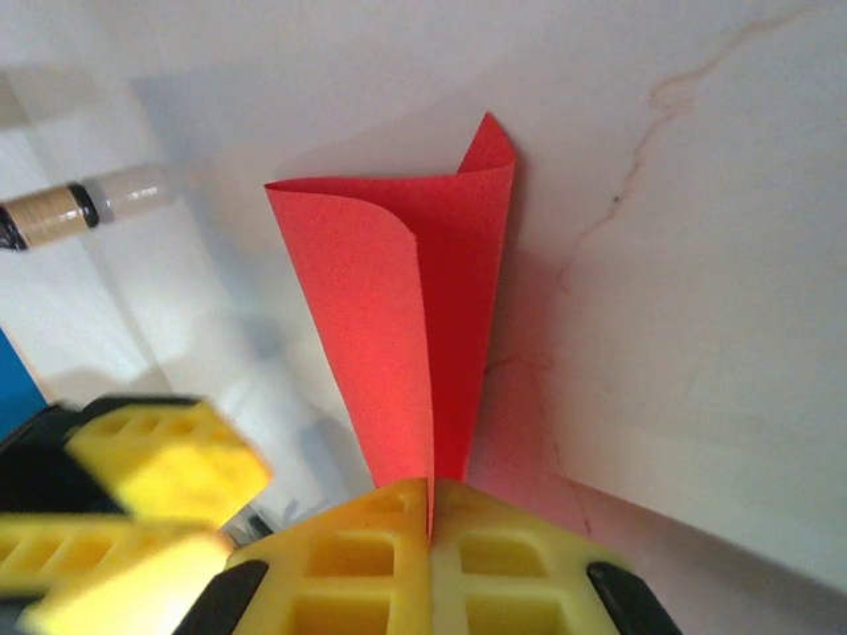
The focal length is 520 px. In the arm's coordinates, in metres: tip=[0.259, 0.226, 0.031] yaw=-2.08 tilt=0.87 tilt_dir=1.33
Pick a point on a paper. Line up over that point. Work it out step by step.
Paper: at (424, 332)
Spot straight below the gripper: (480, 463)
Offset right in the image ≈ -0.015 m
Offset up in the image ≈ 0.023 m
Image right, in the arm's axes = (cos(yaw), sin(yaw)) = (cos(-2.08), sin(-2.08)) = (-0.487, -0.873)
Image up, in the arm's axes = (-sin(yaw), cos(yaw)) = (0.873, -0.487)
Move = offset right × image right + offset up × image up = -0.015 × (-0.487, -0.873) + 0.023 × (0.873, -0.487) = (0.027, 0.002) m
New position = tip + move = (0.259, 0.226) + (0.027, 0.002) = (0.286, 0.228) m
Length of the move = √(0.027² + 0.002²) = 0.027 m
Lined up before moving (within 0.02 m)? 0.027 ≥ 0.02, so no
